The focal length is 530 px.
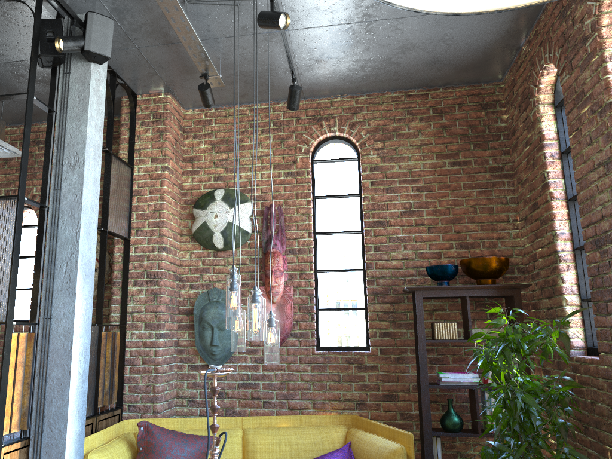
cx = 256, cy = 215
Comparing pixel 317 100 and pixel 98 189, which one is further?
pixel 317 100

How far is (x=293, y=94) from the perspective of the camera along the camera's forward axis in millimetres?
3698

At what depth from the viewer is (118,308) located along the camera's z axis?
406 cm

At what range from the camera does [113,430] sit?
11.6 feet

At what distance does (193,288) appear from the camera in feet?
14.3

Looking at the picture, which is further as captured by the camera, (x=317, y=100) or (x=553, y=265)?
(x=317, y=100)

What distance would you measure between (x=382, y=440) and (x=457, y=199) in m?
1.88

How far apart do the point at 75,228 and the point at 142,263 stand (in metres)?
1.16

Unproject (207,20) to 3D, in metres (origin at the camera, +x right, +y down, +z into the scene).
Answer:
(-0.32, -1.25, 3.37)

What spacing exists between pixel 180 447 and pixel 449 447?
1903 millimetres

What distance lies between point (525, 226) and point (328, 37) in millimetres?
1973

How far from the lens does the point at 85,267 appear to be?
302cm

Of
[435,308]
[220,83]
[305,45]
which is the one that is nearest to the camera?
[305,45]

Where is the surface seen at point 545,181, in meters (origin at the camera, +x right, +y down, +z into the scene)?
(1.87, -0.22, 3.40)

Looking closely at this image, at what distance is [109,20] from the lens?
10.2 feet

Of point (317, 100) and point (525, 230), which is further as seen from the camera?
point (317, 100)

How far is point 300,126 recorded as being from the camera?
4.47 meters

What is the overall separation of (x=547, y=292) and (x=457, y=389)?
958mm

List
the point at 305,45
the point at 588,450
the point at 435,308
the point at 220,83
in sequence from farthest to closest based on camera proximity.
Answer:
the point at 220,83, the point at 435,308, the point at 305,45, the point at 588,450

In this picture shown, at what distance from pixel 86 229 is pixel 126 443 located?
4.81ft

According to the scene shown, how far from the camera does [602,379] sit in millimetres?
2726

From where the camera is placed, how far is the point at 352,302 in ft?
13.8

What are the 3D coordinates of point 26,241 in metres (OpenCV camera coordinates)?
(-2.12, 0.24, 4.88)
